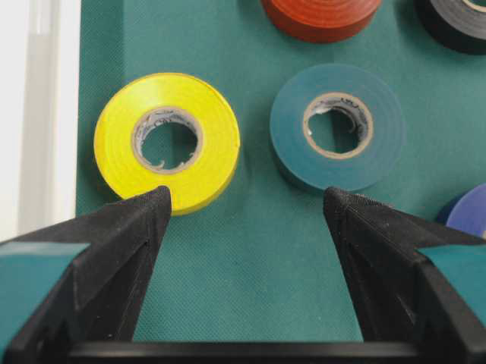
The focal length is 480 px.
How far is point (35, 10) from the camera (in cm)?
27.7
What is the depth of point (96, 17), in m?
0.278
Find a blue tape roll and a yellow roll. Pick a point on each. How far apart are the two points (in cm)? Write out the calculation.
Blue tape roll: at (324, 87), depth: about 25.5 cm
Yellow roll: at (157, 98), depth: about 25.0 cm
Difference in the image plane: about 8.8 cm
Depth difference = 25.5 - 25.0 = 0.5 cm
Total distance = sqrt(difference in the image plane^2 + depth difference^2) = sqrt(8.8^2 + 0.5^2) = 8.8 cm
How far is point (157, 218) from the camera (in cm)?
15.0
